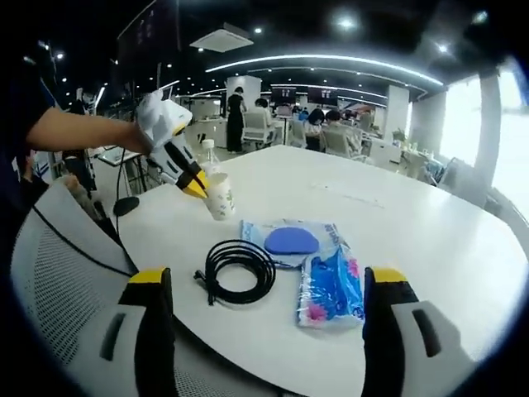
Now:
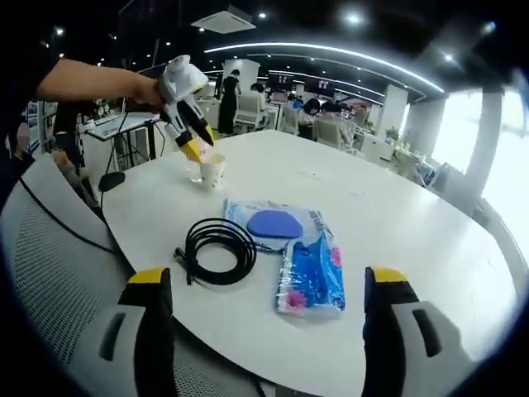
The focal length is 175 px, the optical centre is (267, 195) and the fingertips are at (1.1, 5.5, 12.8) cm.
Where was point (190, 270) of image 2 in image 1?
[211, 291]
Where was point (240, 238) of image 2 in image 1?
[259, 257]
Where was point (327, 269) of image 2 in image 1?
[346, 280]
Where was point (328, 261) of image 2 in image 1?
[346, 273]
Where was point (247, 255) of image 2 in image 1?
[267, 274]
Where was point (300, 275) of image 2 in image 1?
[319, 289]
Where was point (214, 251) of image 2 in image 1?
[234, 271]
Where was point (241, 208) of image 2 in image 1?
[258, 228]
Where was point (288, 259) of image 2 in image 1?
[307, 274]
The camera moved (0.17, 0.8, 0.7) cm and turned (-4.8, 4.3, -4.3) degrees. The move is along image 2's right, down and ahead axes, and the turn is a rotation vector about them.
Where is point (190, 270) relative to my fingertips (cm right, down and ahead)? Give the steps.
In image 1: (211, 291)
Lens distortion: too large to triangulate
Depth ≈ 22.8 cm
Right of the camera ≈ -11.6 cm
Down from the camera ≈ 11.3 cm
Offset = (right, down, depth) - fingertips = (-11.6, 11.3, 22.8) - (1.1, 5.5, 12.8) = (-12.7, 5.8, 10.0) cm
Between the fingers? no
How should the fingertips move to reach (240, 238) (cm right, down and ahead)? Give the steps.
In image 1: (259, 257)
Lens distortion: small
Without the rotation = (259, 257) rotated by (4.8, -4.3, 4.3) degrees = (242, 240)
Disparity in x = 242 - 240 = 2 px, too small to triangulate
Depth ≈ 29.2 cm
Right of the camera ≈ -4.5 cm
Down from the camera ≈ 7.5 cm
Offset = (right, down, depth) - fingertips = (-4.5, 7.5, 29.2) - (1.1, 5.5, 12.8) = (-5.6, 2.0, 16.4) cm
Between the fingers? no
